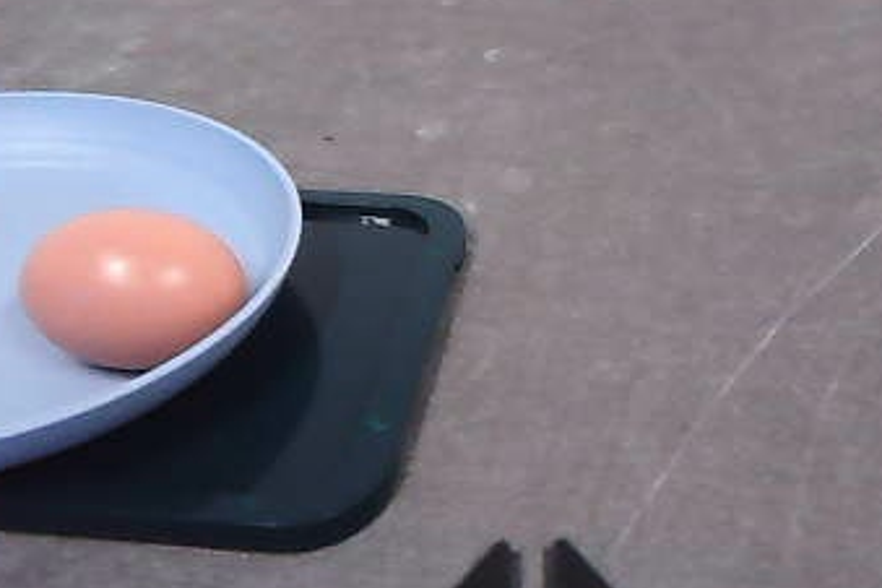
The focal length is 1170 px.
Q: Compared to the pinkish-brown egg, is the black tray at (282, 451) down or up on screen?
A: Down
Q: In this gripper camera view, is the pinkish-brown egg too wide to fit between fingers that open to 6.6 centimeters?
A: No
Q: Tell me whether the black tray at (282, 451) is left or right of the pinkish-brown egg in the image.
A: Right
